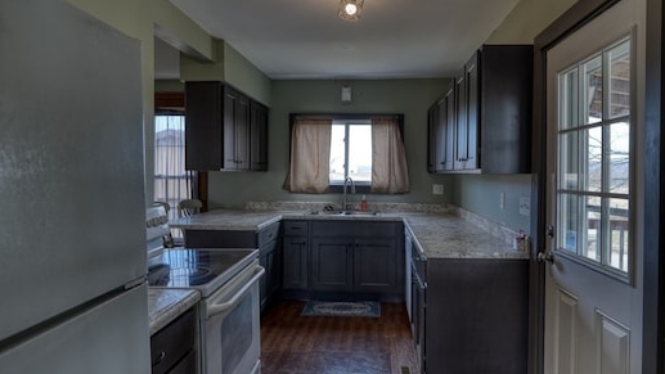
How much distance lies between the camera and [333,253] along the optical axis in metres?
4.13

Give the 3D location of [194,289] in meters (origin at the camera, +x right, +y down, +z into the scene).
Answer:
(-0.52, 0.39, 1.52)

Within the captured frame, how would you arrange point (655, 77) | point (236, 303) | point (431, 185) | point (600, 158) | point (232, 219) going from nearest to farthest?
point (655, 77)
point (600, 158)
point (236, 303)
point (232, 219)
point (431, 185)

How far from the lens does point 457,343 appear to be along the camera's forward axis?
220 centimetres

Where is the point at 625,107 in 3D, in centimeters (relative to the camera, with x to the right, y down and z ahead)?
(103, -28, 129)

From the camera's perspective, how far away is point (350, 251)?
4104 mm

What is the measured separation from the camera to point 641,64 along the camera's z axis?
119 cm

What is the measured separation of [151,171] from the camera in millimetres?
2457

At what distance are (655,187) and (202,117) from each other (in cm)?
323

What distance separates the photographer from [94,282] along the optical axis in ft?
2.65

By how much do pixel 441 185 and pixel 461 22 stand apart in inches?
86.0

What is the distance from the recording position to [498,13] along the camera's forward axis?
263 centimetres

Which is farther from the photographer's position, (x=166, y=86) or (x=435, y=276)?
(x=166, y=86)

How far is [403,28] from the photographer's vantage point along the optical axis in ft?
9.79

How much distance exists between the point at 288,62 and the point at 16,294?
3709 millimetres

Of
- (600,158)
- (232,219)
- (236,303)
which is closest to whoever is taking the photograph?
(600,158)

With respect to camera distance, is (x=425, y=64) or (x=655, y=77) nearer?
(x=655, y=77)

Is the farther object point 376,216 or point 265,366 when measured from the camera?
point 376,216

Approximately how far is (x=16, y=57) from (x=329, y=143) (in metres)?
4.09

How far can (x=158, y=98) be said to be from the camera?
15.9 feet

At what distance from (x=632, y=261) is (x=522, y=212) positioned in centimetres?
109

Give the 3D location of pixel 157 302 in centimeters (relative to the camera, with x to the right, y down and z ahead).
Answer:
(-59, 39, 136)

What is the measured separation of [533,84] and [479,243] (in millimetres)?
1044
